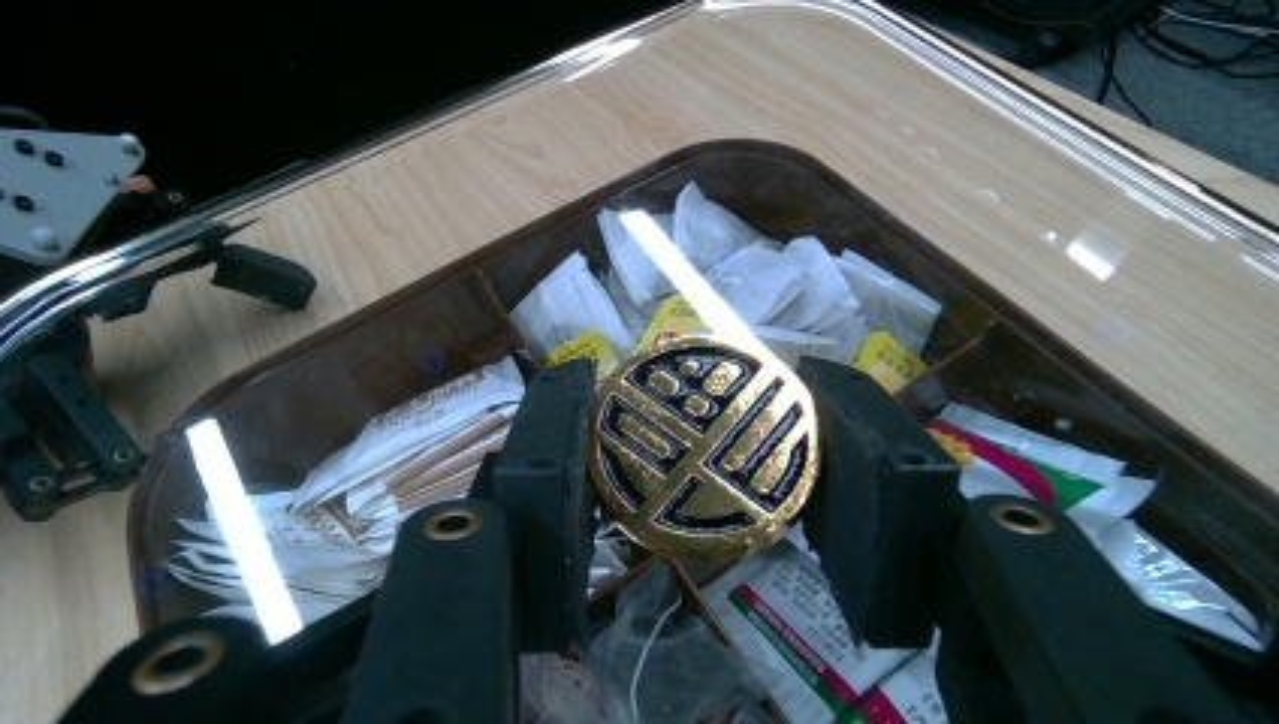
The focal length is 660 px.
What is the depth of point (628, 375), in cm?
9.2
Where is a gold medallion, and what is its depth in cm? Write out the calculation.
Pixel: (704, 429)
Endpoints: (704, 339), (704, 556)
Span in pixels = 556 - 339 = 217 px
Real span ≈ 2.9 cm
Depth = focal length × real span / span in pixels = 660 × 2.9 / 217 = 8.8 cm
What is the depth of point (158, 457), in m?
0.203
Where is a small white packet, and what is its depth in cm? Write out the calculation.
Pixel: (565, 309)
Endpoints: (531, 350), (611, 296)
Span in pixels = √((611 - 531)² + (350 - 296)²) = 97 px
Real span ≈ 3.6 cm
Depth = focal length × real span / span in pixels = 660 × 3.6 / 97 = 24.5 cm
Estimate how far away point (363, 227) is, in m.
0.348
